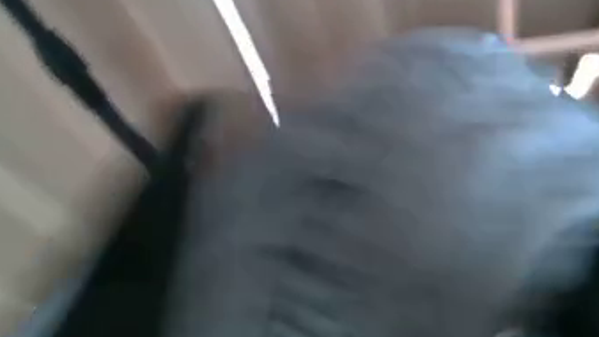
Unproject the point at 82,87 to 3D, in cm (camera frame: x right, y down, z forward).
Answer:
(-21.1, -7.8, 56.4)

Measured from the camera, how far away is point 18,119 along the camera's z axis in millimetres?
824

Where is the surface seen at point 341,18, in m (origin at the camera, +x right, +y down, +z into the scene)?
(0.066, -0.233, 0.894)

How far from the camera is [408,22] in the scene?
3.149 feet

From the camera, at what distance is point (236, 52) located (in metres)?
0.846

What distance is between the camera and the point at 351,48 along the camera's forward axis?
3.131ft

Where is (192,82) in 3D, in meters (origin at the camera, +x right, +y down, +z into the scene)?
(-0.167, -0.135, 0.911)

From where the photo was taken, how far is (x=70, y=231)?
3.539ft

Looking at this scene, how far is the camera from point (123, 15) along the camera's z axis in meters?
0.767

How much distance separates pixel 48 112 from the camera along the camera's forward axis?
84.1cm

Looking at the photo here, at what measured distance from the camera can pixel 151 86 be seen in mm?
884

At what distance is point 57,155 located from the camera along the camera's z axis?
91.2 centimetres
